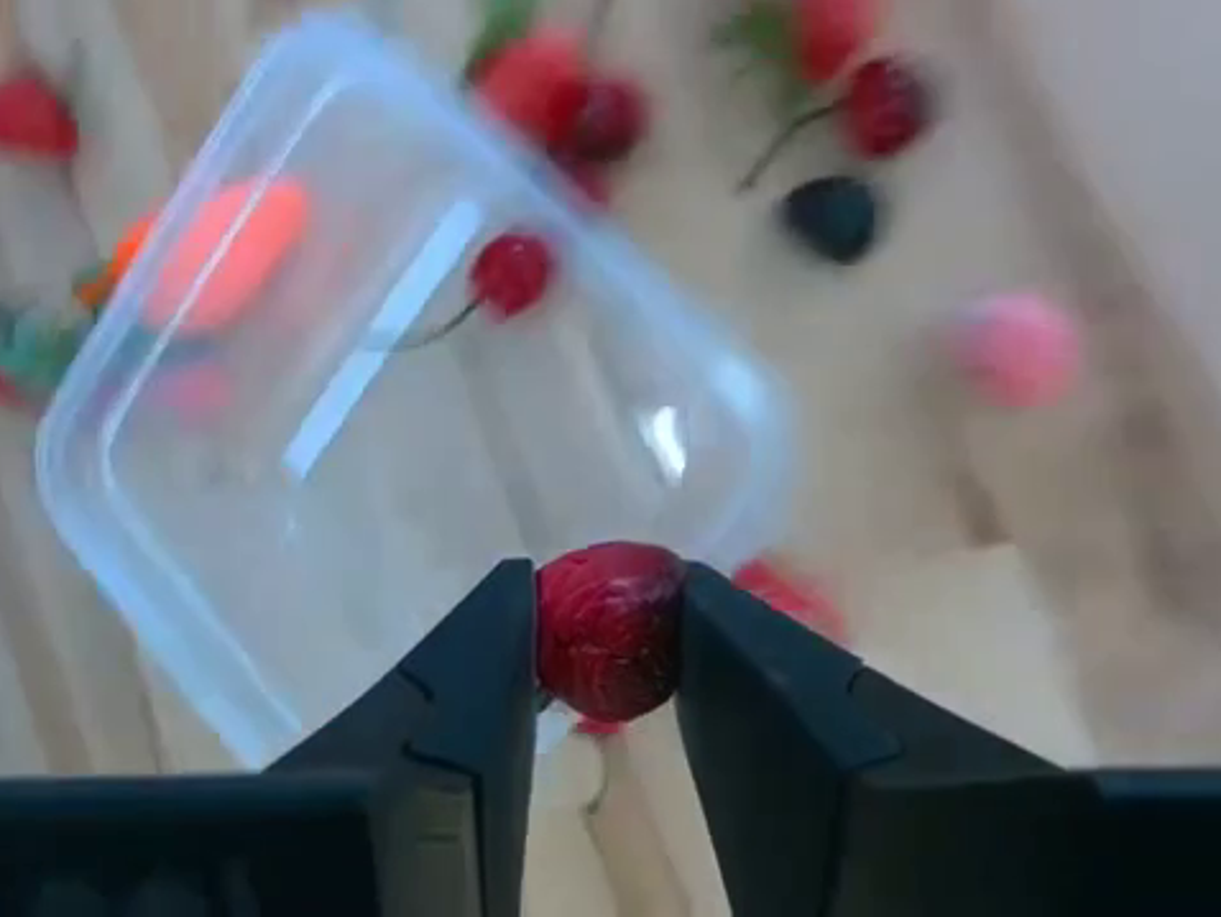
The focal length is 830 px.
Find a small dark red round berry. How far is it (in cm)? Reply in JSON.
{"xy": [611, 627], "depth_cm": 9.1}
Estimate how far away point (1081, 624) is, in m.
0.214
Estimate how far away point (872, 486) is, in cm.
22.8
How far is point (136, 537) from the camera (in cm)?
32.6
